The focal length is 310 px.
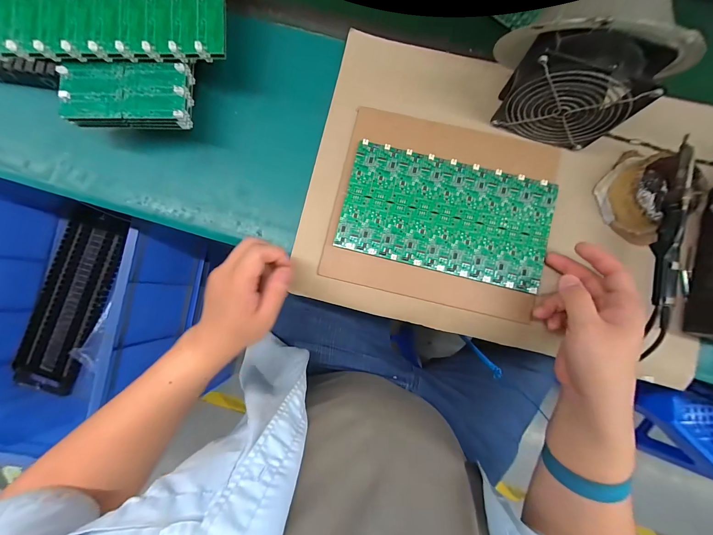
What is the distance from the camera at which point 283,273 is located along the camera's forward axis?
34.7 centimetres

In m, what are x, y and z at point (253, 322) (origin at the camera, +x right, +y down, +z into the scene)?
(-0.112, 0.060, 0.340)

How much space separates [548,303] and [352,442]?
0.836ft

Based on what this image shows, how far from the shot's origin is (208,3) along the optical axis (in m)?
0.343

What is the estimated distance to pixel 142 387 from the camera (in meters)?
0.326

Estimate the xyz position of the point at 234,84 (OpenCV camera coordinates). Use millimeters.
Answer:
(-162, -242, 410)

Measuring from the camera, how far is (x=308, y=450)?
0.265 meters

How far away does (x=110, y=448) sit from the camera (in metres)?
0.307

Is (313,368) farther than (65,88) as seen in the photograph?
Yes

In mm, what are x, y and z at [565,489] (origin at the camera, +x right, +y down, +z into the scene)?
(208, 221, 309)

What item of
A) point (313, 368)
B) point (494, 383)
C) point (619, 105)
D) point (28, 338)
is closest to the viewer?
point (619, 105)

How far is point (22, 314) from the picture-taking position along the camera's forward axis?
74.0 centimetres

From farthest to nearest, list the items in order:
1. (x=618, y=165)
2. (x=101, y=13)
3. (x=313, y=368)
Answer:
1. (x=313, y=368)
2. (x=618, y=165)
3. (x=101, y=13)

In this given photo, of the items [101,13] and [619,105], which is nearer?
[619,105]

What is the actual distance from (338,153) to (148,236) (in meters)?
0.425

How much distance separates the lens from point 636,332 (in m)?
0.286

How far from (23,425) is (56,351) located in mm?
190

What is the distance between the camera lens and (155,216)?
397mm

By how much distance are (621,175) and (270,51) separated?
0.467m

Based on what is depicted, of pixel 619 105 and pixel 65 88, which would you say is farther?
pixel 65 88

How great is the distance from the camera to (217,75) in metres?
0.408

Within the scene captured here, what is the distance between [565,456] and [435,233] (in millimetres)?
267

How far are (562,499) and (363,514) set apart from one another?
0.728 feet
